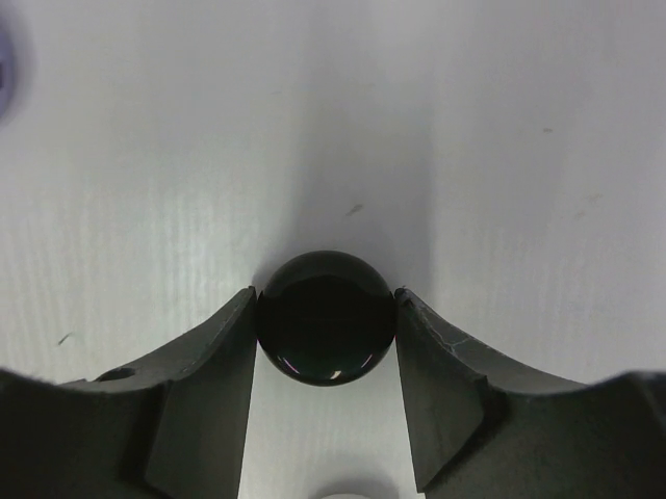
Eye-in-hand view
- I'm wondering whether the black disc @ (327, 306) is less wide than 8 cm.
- yes
